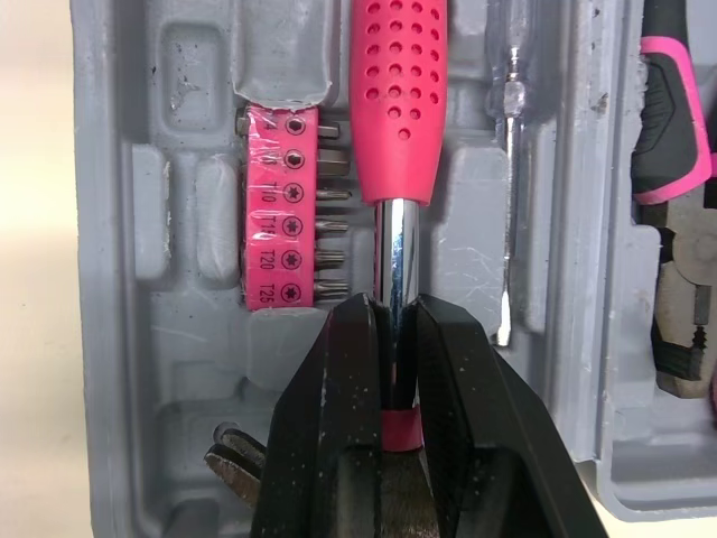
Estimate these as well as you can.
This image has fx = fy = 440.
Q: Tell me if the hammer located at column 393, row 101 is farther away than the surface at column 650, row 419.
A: no
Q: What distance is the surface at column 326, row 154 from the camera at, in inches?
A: 4.2 inches
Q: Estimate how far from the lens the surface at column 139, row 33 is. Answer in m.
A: 0.100 meters
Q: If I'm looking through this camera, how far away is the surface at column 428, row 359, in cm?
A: 8.2 centimeters
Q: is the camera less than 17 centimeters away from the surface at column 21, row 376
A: yes
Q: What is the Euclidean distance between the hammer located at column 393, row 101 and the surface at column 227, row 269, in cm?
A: 5.4 centimeters
